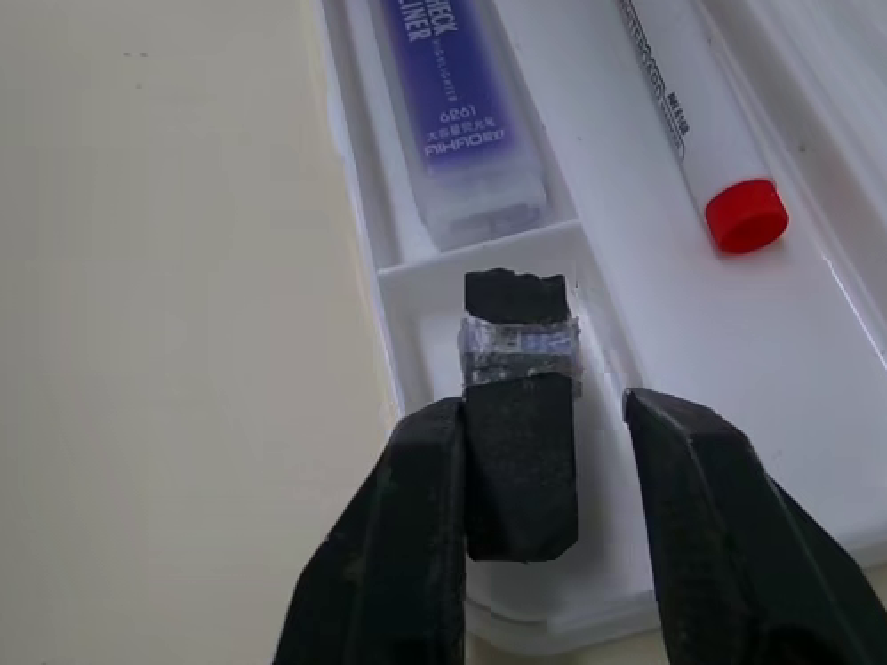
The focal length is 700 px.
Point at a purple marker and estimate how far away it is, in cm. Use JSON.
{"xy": [473, 157], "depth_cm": 13.5}
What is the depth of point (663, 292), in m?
0.132
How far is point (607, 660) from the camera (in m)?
0.106
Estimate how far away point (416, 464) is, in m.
0.078
